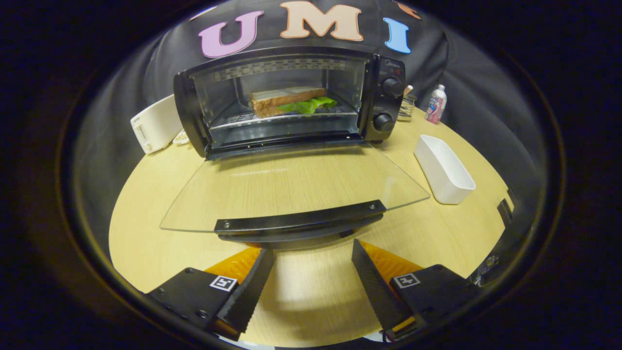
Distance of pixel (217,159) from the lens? around 24.4 cm
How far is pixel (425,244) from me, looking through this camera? around 14.8 cm
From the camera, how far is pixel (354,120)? around 24.5 cm
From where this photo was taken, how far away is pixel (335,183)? around 21.3 cm
